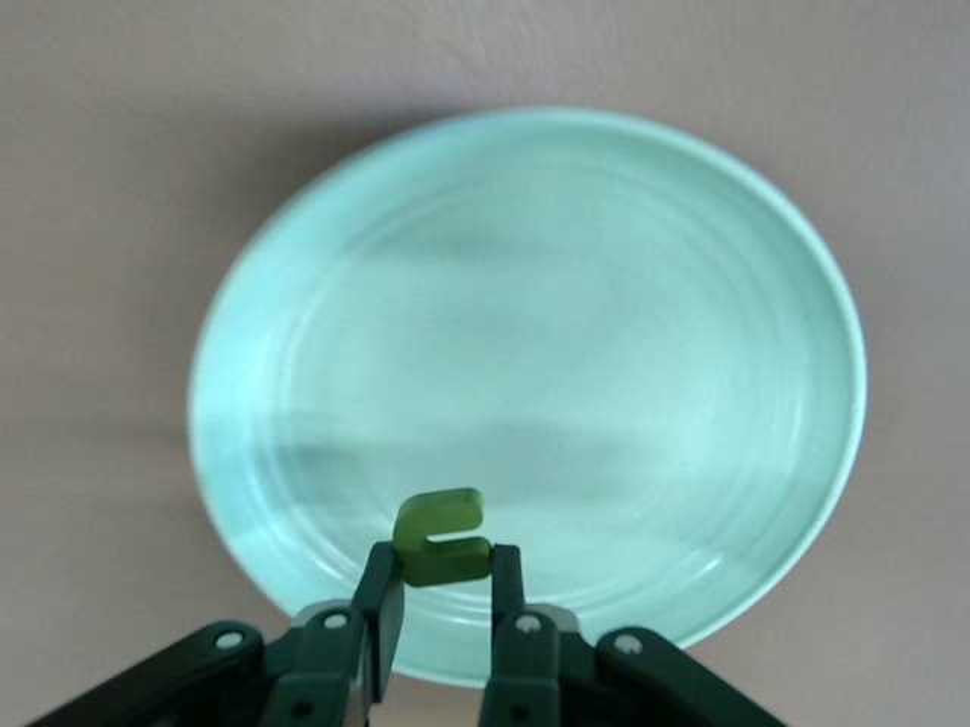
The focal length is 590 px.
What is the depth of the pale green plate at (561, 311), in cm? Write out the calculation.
Real size ≈ 18.7 cm
Opposite edges: (201, 341), (864, 398)
Apparent size = √((864 - 201)² + (398 - 341)²) = 665 px
Distance from the camera = focal length × real size / apparent size = 590 × 18.7 / 665 = 16.6 cm
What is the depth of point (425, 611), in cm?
21.8
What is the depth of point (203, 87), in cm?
15.4
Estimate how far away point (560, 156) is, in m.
0.15
